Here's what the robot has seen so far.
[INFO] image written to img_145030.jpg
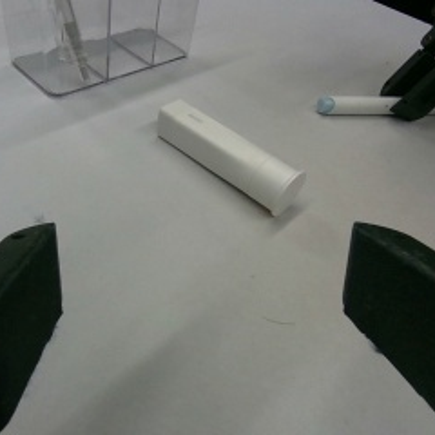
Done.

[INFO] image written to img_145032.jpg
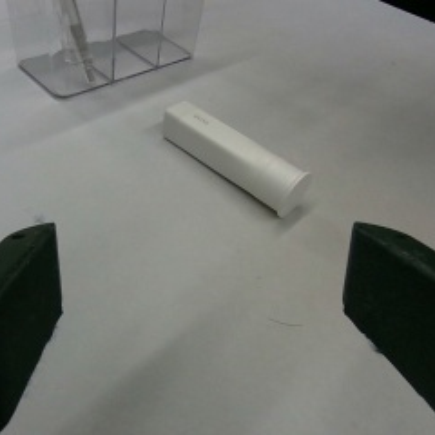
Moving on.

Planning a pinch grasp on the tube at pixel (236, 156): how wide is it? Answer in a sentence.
The width across the tube at pixel (236, 156) works out to 2.3 centimetres.
